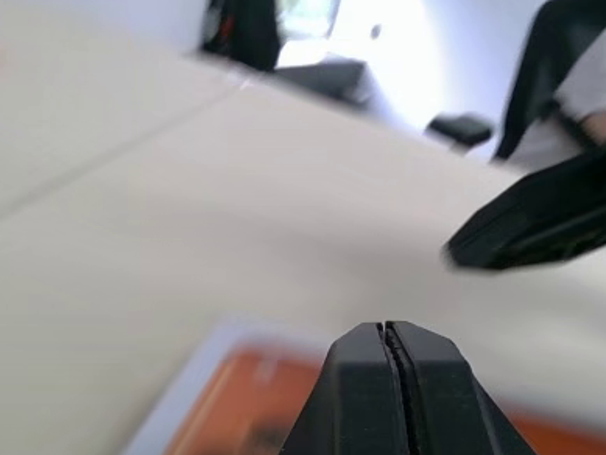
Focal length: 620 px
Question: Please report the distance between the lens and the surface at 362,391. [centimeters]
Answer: 6.8

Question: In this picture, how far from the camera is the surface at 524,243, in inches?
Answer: 8.5

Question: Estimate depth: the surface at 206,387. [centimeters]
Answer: 20.6

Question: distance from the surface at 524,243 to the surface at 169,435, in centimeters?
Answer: 13.7

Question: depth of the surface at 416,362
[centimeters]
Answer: 7.4

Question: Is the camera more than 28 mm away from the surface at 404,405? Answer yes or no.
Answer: yes

